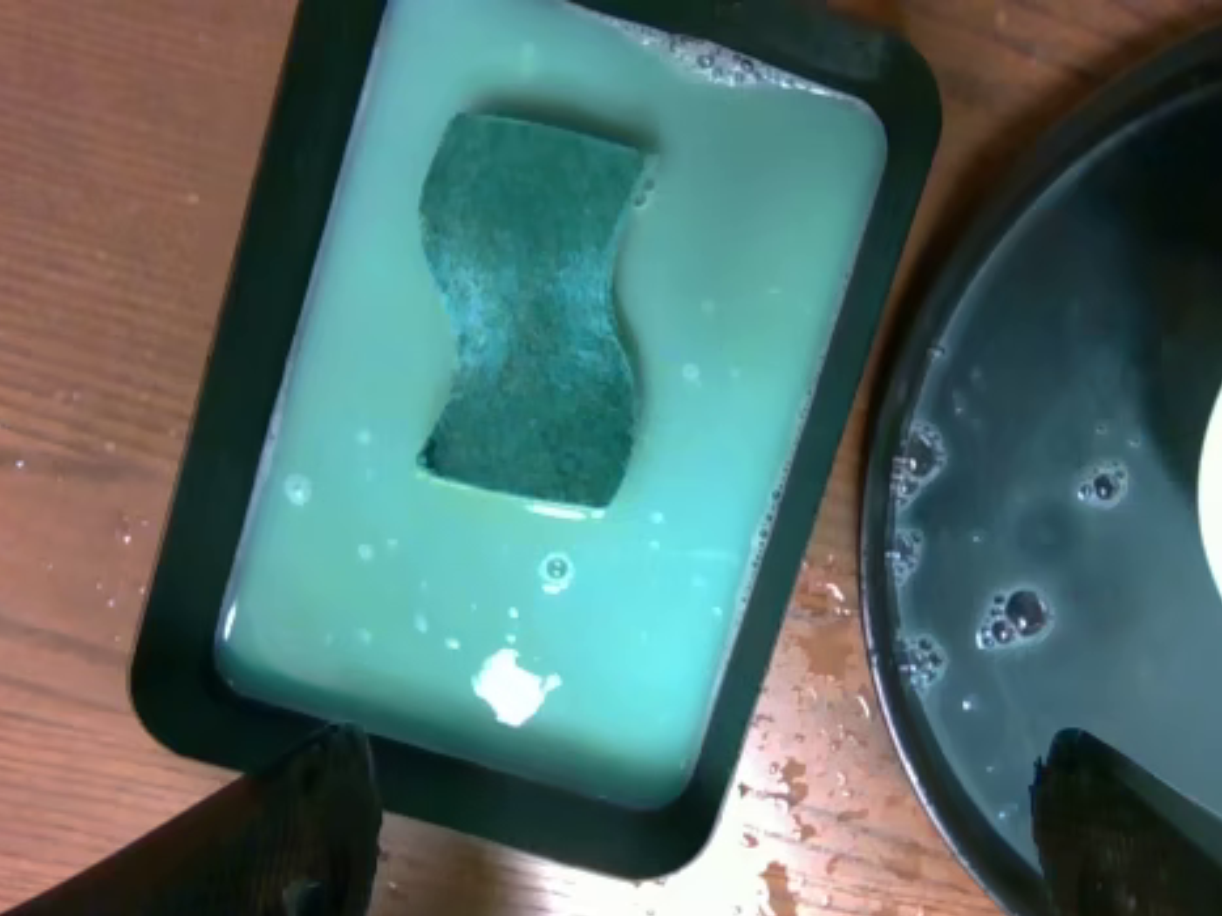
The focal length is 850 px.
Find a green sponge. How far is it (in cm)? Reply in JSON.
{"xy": [540, 315], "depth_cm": 26.0}
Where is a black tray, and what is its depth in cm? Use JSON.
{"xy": [1042, 472], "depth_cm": 29.7}
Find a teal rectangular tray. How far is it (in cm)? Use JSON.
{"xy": [205, 550], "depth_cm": 27.4}
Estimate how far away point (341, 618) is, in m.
0.292
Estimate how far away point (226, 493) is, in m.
0.275
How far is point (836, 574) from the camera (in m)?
0.303
